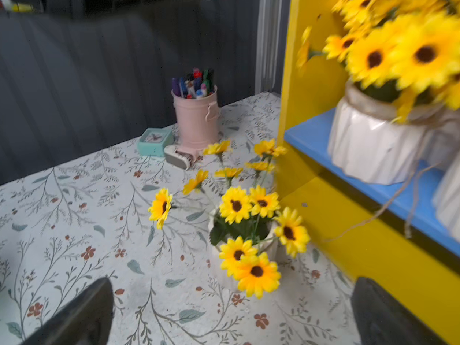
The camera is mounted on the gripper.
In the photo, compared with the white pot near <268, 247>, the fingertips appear lower.
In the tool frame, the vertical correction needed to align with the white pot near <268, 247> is 98 mm down.
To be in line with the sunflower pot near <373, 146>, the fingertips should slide 135 mm to the right.
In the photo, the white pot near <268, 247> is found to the right of the gripper.
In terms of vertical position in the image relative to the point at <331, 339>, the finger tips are further up.
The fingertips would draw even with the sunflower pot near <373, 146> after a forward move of 163 mm.
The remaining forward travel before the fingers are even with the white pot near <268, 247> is 116 mm.
